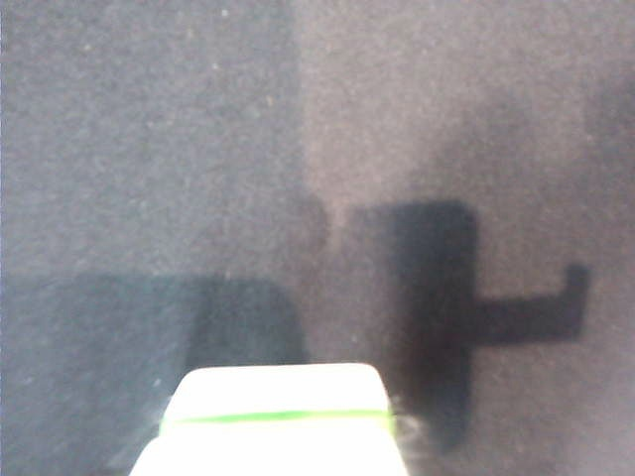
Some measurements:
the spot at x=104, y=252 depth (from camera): 9 cm.
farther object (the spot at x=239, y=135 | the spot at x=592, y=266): The spot at x=592, y=266.
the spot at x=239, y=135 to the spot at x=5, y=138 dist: 4 cm.
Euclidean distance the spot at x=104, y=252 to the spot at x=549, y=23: 10 cm.
